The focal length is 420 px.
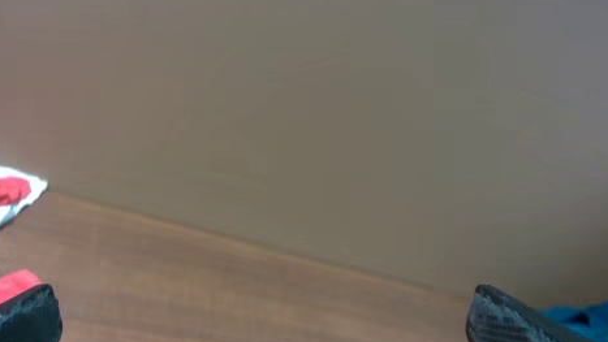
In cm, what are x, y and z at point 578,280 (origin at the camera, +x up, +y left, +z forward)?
(-19.6, -49.2, 80.5)

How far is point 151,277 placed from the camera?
49.5 cm

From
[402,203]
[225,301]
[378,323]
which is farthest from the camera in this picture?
[402,203]

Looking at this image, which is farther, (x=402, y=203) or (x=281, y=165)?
(x=402, y=203)

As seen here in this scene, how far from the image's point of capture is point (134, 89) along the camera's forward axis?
1.813 ft

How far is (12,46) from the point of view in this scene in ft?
1.662

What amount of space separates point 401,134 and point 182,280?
1.214 ft

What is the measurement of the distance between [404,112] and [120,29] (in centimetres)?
40.7

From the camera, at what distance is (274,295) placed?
0.560 m

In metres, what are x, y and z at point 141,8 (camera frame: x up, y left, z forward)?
(0.208, 0.208, 0.515)

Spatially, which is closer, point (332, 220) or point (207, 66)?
point (207, 66)

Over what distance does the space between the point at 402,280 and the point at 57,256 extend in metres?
0.540

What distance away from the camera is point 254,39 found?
55.3 cm

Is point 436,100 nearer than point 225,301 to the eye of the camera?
No

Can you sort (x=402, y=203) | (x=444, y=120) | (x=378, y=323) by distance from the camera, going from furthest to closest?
(x=402, y=203) > (x=444, y=120) > (x=378, y=323)

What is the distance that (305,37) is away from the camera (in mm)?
561

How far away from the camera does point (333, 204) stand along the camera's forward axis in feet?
2.193

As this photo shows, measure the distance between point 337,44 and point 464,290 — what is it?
0.493 m

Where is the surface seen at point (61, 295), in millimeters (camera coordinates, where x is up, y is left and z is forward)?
(-127, 246, 411)

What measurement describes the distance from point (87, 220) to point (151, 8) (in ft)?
0.970

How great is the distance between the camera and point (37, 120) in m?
0.548

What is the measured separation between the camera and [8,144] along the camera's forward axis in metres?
0.555

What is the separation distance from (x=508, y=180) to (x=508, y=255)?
14.7cm
